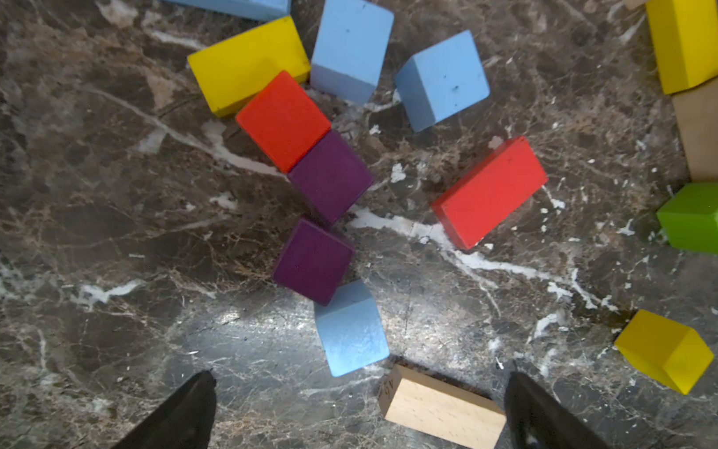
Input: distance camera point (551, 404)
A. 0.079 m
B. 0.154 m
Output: A. 0.079 m
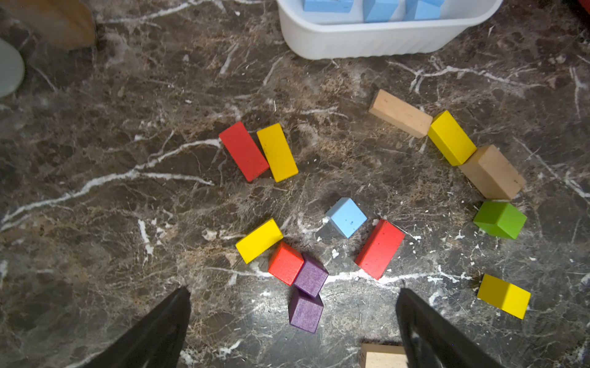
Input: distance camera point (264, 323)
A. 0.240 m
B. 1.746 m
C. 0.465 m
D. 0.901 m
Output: A. 0.240 m
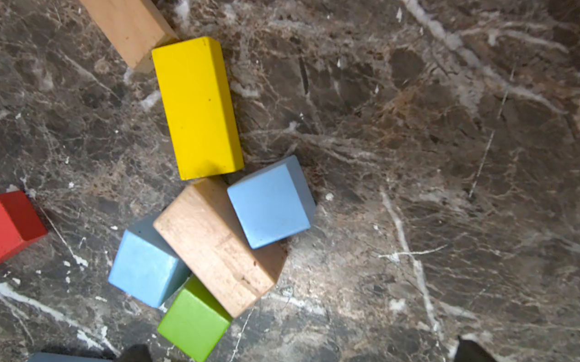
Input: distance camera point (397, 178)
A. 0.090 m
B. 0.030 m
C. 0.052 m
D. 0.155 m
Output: D. 0.155 m
